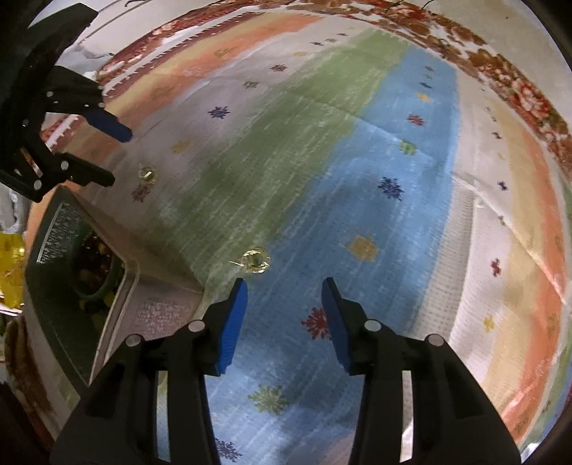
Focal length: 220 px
Distance of the point at (203, 93) from the lens? Reply in plain English. -> The camera sees the point at (203, 93) at a depth of 22.5 cm.
How far apart, point to point, are the point at (252, 401) and the point at (216, 123)? Reply in plain English. -> The distance from the point at (252, 401) to the point at (216, 123) is 24.3 cm.
From the camera, how far is the point at (252, 401)? Reply in plain English. -> The scene depth at the point at (252, 401) is 10.4 cm.
Give me the direct distance from the point at (446, 139) to the point at (445, 86). Reply in plain English. -> Between the point at (446, 139) and the point at (445, 86), the distance is 18.1 cm.
